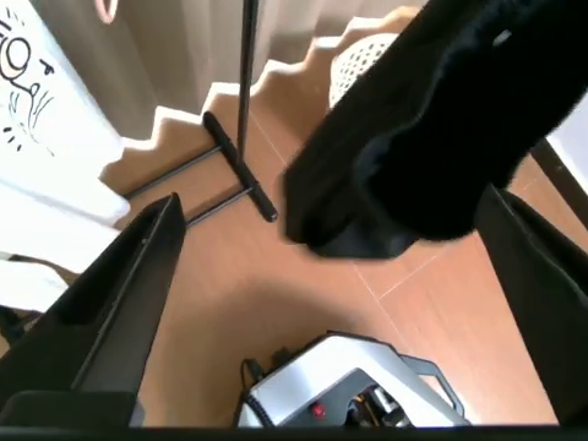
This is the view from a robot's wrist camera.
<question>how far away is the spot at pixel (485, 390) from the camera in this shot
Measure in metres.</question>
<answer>1.23</answer>
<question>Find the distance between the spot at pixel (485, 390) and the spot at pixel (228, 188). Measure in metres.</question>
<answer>1.02</answer>
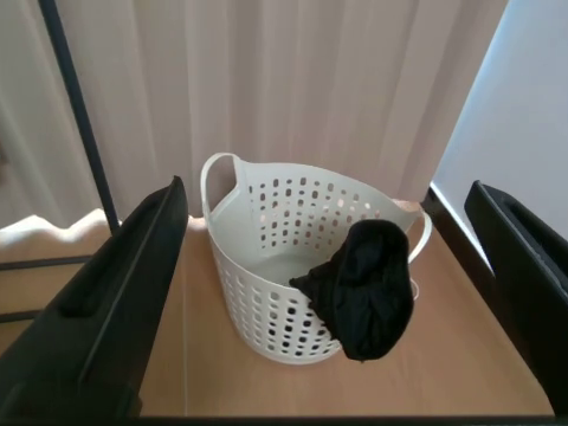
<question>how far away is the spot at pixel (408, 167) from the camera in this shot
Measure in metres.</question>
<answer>1.26</answer>
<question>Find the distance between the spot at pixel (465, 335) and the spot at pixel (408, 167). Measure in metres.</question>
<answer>0.55</answer>
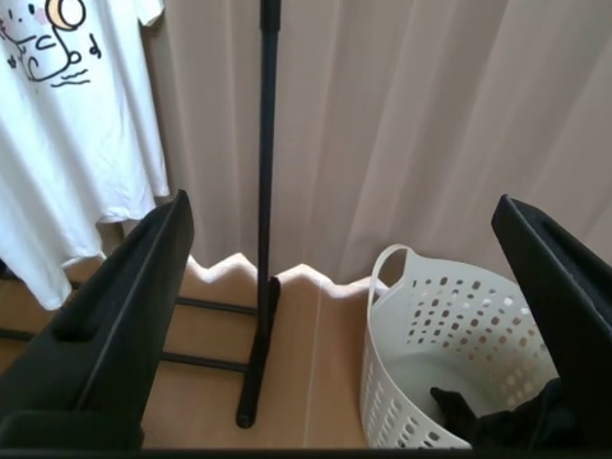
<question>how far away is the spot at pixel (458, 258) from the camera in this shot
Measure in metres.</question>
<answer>1.10</answer>
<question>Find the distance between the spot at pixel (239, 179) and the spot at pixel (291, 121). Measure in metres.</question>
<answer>0.24</answer>
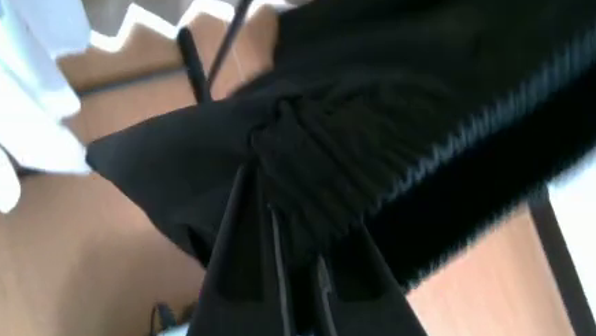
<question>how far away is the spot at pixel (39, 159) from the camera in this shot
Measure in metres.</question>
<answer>0.54</answer>
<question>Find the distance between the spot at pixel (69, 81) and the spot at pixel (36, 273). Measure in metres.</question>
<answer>0.50</answer>
